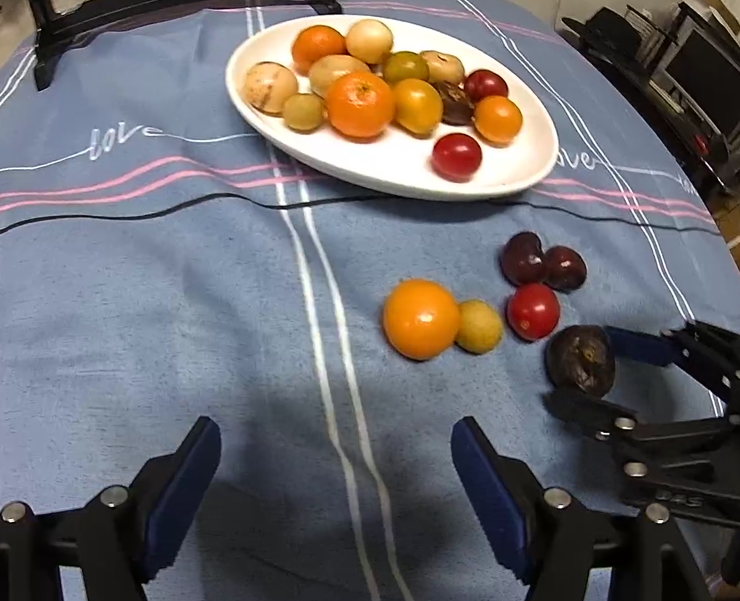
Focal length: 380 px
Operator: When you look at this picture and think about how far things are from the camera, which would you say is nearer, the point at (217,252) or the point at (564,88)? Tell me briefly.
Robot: The point at (217,252) is closer.
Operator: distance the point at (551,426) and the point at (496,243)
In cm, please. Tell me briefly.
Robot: My estimate is 11.6 cm.
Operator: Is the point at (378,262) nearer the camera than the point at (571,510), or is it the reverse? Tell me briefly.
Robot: The point at (571,510), it seems.
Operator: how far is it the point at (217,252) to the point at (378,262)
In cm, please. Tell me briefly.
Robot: Straight line: 8.7 cm.
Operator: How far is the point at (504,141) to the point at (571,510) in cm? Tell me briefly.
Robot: Around 26.1 cm, point to point.
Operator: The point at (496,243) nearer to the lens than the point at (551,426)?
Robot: no
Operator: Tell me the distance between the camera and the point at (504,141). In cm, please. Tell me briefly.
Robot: Depth: 25.9 cm.
